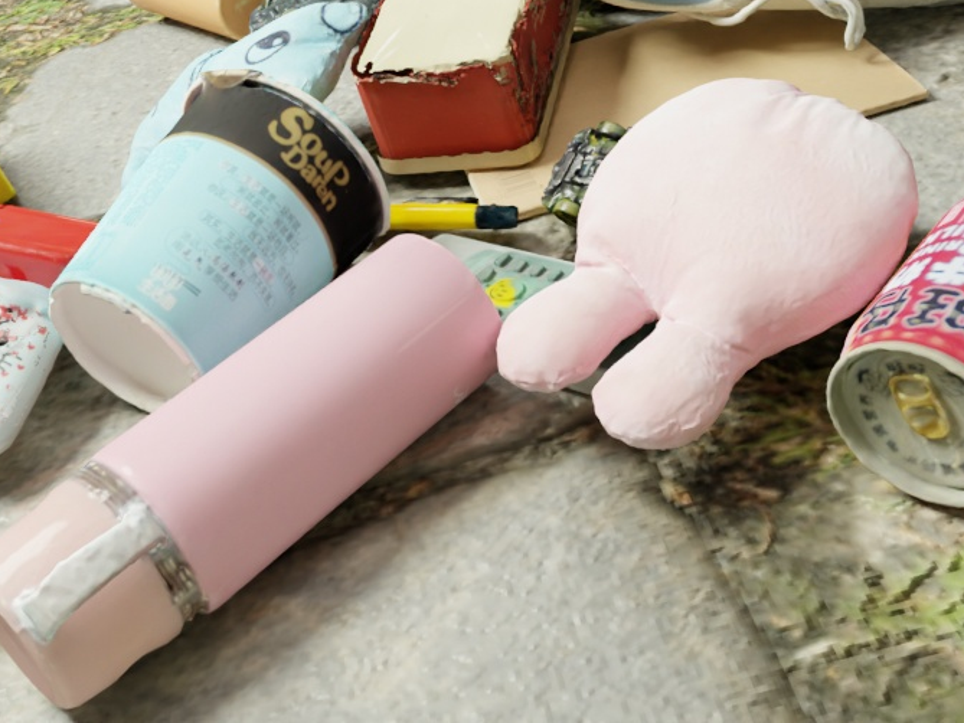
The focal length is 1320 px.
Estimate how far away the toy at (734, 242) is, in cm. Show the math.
Opposite edges: (821, 95), (611, 435)
Physical size ≈ 14.2 cm
Size in pixels = √((821 − 611)² + (435 − 95)²) = 400 px
Depth = focal length × physical size / size in pixels = 1320 × 14.2 / 400 = 46.9 cm
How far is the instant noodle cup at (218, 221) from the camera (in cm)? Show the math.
Opposite edges: (79, 365), (333, 114)
Physical size ≈ 14.9 cm
Size in pixels = √((333 − 79)² + (365 − 114)²) = 357 px
Depth = focal length × physical size / size in pixels = 1320 × 14.9 / 357 = 55.1 cm
